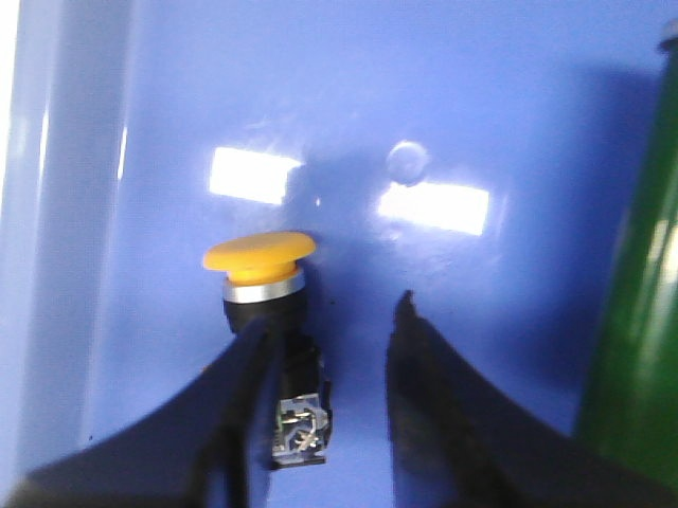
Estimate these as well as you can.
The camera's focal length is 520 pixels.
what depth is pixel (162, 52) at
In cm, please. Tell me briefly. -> Estimated at 15.9 cm.
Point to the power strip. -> I can't find the power strip in this picture.
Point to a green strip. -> (635, 349)
